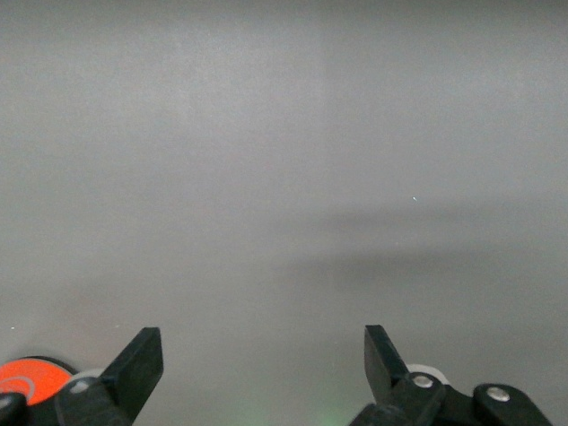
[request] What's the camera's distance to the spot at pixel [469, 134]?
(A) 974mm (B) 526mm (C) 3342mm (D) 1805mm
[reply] B
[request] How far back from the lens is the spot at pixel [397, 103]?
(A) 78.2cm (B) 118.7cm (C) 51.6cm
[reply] C
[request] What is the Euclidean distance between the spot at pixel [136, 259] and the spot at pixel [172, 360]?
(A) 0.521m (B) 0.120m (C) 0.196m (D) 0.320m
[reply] C
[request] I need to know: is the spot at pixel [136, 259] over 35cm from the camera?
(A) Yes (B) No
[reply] A
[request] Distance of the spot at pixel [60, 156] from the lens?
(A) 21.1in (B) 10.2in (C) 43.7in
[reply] A
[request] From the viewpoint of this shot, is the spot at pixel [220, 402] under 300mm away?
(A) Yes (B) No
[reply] B
